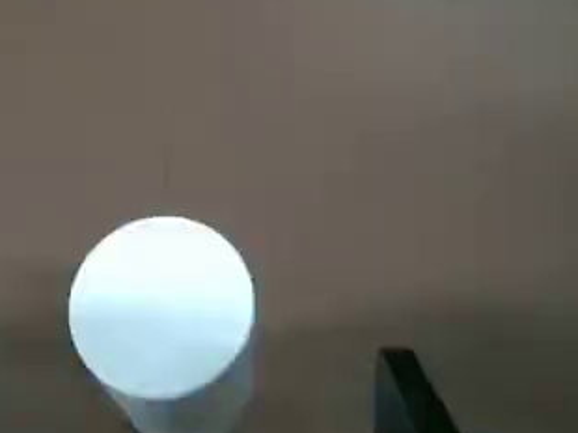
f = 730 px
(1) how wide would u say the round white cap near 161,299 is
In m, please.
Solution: 0.058
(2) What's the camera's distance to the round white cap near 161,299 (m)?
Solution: 0.229
